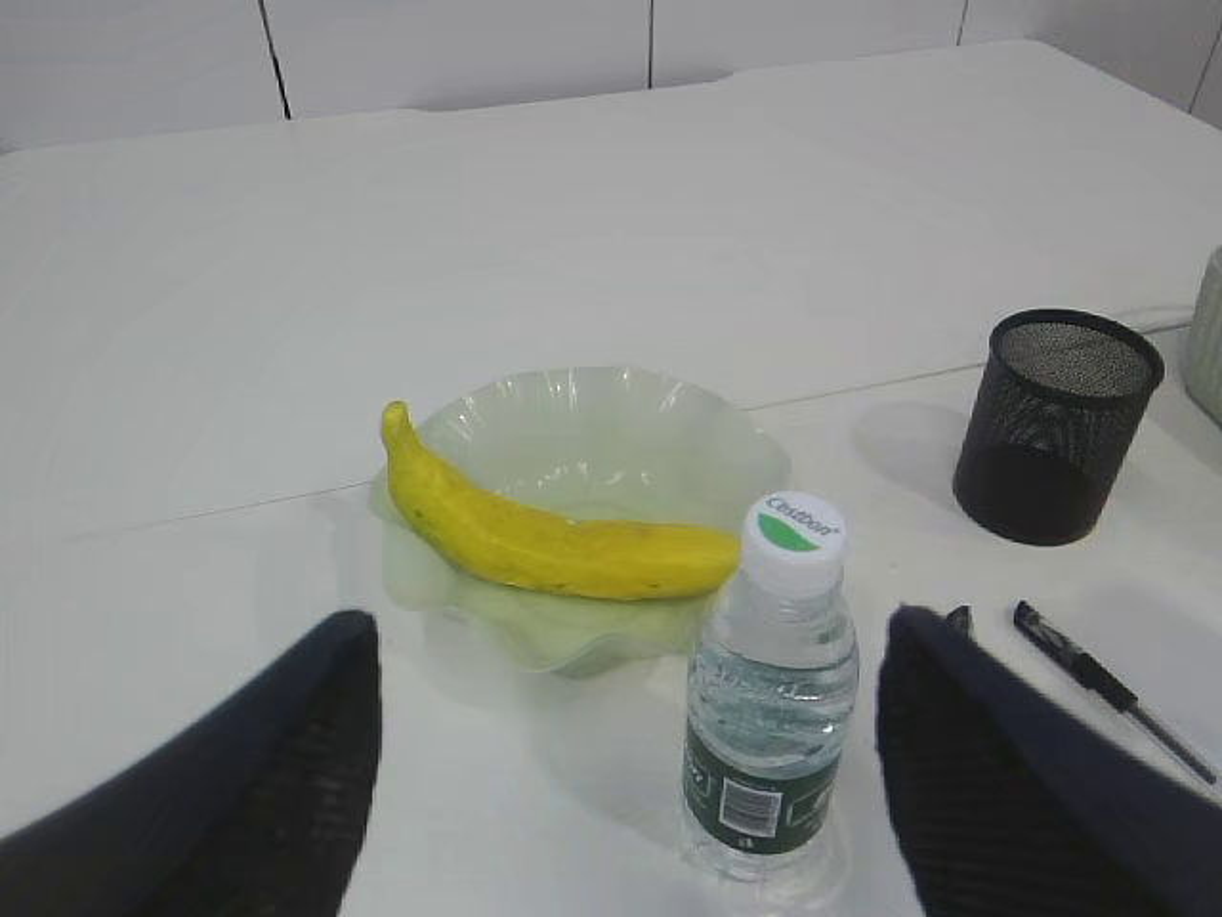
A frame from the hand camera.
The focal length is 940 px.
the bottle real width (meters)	0.057
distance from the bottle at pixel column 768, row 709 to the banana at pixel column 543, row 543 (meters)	0.192
